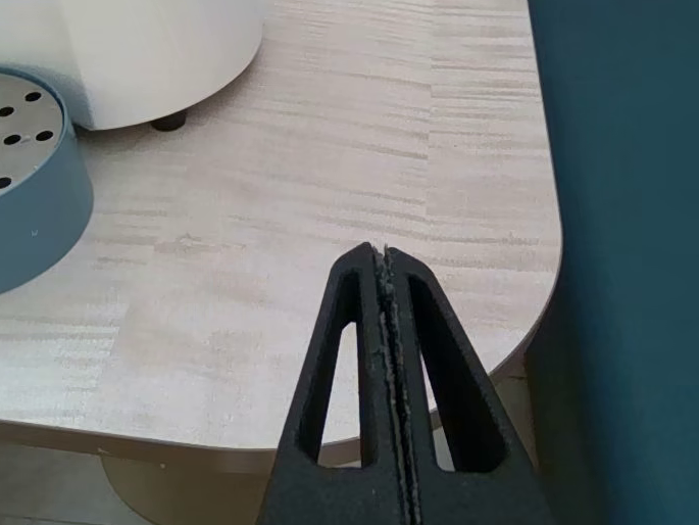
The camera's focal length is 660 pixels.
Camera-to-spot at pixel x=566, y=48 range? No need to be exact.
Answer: It's 106 cm away.
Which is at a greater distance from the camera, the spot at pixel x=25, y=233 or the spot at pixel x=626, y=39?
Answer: The spot at pixel x=626, y=39 is more distant.
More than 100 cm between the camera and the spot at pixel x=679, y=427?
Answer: No
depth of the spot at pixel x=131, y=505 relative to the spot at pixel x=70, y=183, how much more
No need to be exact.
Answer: The spot at pixel x=131, y=505 sits 66 cm further back.
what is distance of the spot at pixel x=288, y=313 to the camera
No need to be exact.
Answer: That's 30 cm.
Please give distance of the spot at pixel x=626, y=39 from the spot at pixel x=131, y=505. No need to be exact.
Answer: ~106 cm
